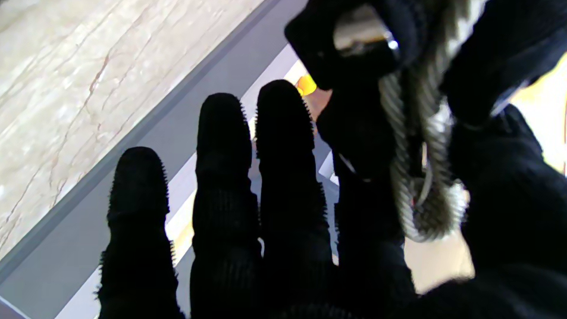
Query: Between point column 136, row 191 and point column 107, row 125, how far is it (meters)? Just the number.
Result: 0.305
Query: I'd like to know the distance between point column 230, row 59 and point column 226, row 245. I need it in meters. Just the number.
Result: 0.469
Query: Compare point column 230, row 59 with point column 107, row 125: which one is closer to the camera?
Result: point column 107, row 125
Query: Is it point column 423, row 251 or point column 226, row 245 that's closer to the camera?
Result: point column 226, row 245
